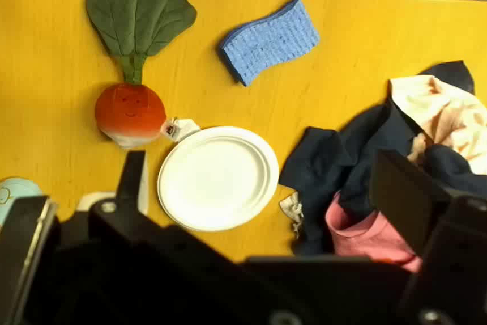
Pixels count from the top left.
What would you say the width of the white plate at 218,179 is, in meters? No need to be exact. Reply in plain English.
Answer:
The breadth of the white plate at 218,179 is about 0.18 meters.
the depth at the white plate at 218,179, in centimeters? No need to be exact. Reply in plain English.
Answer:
The range from the camera to the white plate at 218,179 is 60 centimeters.
